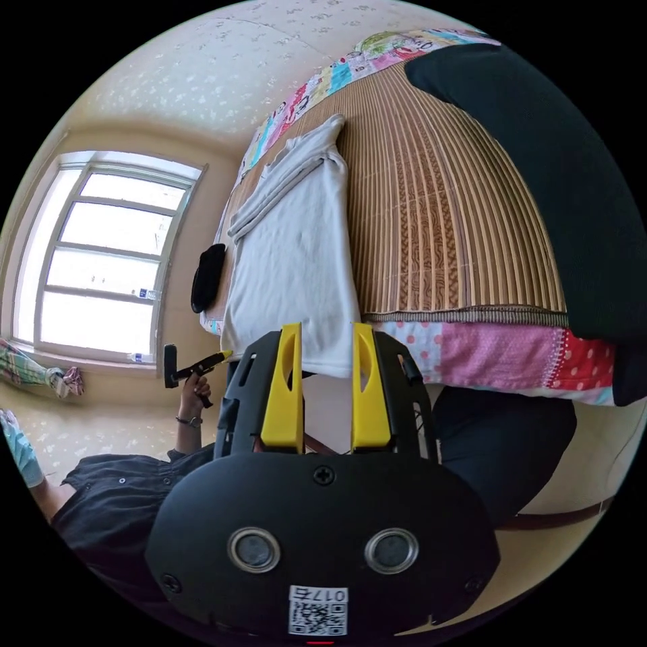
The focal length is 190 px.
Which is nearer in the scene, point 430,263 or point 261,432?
point 261,432

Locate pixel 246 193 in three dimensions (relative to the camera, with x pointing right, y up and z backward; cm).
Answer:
(-34.5, 61.7, -69.1)

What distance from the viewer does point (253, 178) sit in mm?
661

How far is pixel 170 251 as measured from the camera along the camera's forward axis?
1109 millimetres

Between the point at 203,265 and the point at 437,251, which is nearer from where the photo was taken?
the point at 437,251

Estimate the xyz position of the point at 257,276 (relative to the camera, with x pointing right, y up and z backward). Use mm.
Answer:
(-145, 117, -403)

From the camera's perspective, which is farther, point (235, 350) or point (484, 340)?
point (235, 350)

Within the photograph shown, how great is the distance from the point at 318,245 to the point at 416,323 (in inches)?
7.14

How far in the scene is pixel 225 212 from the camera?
942mm

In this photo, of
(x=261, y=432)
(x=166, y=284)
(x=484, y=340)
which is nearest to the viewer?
(x=261, y=432)

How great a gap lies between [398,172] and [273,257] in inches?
10.67

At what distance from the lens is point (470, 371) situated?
5.30 inches

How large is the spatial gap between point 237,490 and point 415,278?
20.0cm

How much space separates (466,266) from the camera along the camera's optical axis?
0.430ft

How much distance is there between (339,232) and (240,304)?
1.074 feet

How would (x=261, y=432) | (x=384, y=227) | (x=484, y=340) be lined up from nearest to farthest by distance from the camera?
(x=261, y=432) < (x=484, y=340) < (x=384, y=227)

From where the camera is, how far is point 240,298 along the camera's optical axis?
1.513ft

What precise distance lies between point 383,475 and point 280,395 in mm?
48

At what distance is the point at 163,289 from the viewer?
1.108 metres

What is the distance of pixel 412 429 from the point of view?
0.197 feet

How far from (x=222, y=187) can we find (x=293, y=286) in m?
1.687

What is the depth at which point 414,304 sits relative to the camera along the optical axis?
170 millimetres

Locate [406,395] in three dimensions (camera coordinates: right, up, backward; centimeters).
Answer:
(3.6, -2.8, -7.2)
